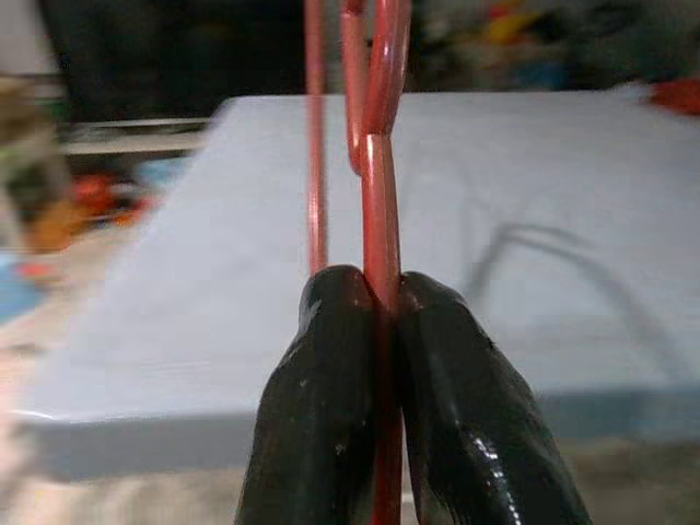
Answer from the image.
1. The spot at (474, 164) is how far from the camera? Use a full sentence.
The z-distance from the camera to the spot at (474, 164) is 541 mm.
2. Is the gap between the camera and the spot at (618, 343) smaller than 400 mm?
yep
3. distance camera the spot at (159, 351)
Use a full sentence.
Relative to the camera, the spot at (159, 351) sits at a depth of 249 mm.
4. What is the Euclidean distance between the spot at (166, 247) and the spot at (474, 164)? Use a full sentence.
The distance of the spot at (166, 247) from the spot at (474, 164) is about 365 mm.
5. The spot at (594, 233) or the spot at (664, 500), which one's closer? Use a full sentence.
Of the spot at (594, 233) and the spot at (664, 500), the one nearer the lens is the spot at (594, 233).
